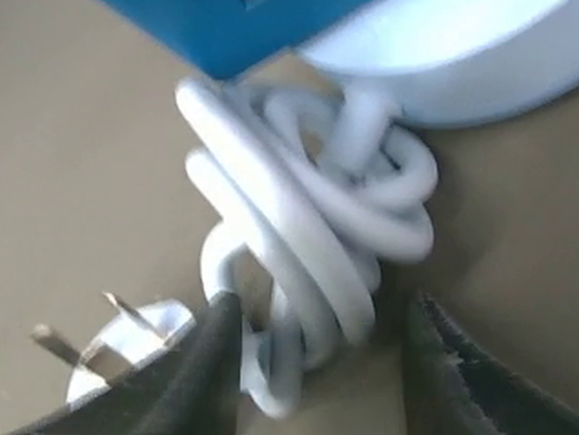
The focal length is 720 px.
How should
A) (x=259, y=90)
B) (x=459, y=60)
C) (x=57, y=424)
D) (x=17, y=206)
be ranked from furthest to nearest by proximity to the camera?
(x=17, y=206) > (x=259, y=90) > (x=459, y=60) > (x=57, y=424)

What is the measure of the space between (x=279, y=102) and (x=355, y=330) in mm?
48

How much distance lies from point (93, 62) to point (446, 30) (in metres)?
0.135

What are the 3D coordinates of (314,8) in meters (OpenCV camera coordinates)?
(0.005, -0.039, 0.132)

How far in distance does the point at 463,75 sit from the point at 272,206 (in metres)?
0.043

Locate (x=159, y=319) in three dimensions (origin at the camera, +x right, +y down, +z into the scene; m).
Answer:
(-0.033, 0.026, 0.187)

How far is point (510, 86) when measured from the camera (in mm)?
136

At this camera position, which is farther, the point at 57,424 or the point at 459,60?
the point at 459,60

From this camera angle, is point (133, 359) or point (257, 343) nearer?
point (257, 343)

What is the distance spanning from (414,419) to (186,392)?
4.7cm

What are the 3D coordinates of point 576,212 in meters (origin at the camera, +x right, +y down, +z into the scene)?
(0.058, -0.001, 0.140)

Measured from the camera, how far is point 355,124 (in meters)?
0.144

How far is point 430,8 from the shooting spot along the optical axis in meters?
0.130

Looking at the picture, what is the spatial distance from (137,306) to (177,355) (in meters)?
0.093

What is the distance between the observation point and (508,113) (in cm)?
14.8

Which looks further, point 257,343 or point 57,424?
point 257,343

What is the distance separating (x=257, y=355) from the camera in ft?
0.501

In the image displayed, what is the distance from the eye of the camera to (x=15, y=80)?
24.7cm

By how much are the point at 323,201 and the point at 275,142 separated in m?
0.015

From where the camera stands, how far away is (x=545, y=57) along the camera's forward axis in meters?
0.129

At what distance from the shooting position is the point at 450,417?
0.283 feet

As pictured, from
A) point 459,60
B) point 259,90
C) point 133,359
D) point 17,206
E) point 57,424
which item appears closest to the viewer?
point 57,424

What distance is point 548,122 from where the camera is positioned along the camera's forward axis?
0.147m
